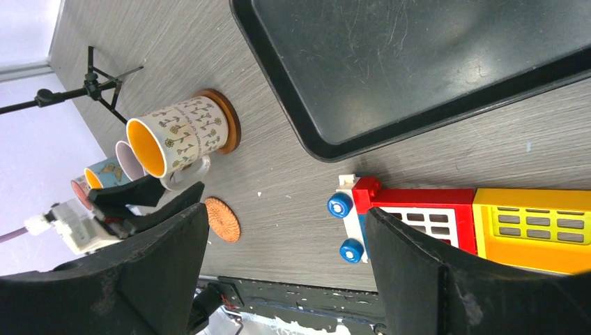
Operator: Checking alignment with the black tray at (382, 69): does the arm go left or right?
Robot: right
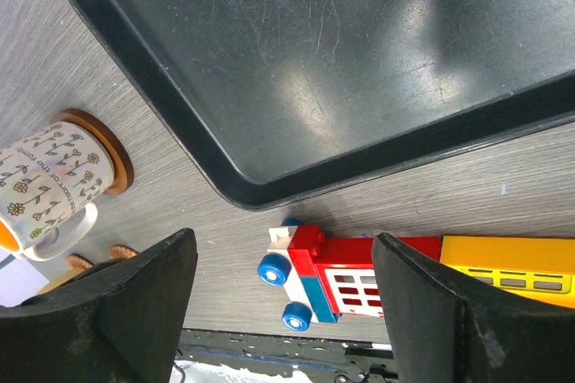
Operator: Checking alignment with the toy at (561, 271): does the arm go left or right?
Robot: right
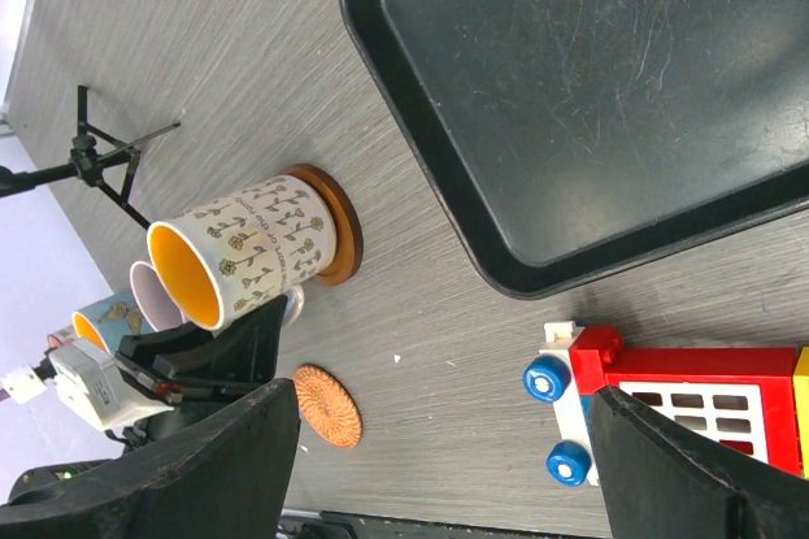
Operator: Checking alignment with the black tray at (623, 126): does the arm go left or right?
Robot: right
